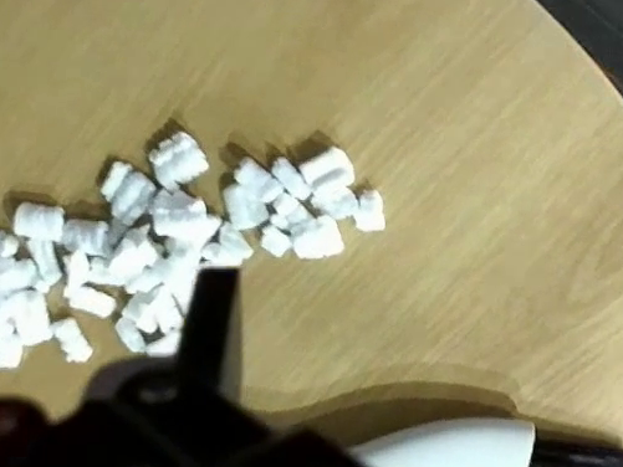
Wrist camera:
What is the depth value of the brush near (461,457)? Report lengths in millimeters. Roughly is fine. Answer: ~546 mm.
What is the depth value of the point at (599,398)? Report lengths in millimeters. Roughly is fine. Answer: ~560 mm.
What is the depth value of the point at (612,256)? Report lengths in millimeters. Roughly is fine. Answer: ~539 mm.
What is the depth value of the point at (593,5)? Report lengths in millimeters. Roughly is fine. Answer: ~1234 mm.
